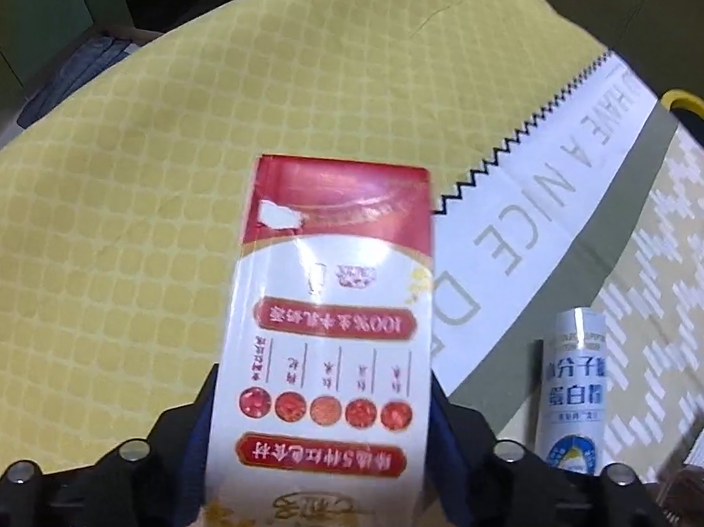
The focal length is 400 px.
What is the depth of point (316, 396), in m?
0.092
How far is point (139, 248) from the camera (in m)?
0.138
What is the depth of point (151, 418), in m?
0.121
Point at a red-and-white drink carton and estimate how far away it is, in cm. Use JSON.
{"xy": [330, 344], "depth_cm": 9.6}
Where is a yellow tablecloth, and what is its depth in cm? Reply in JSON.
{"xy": [62, 213], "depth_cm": 13.5}
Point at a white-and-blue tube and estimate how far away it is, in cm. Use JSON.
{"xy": [576, 369], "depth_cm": 10.3}
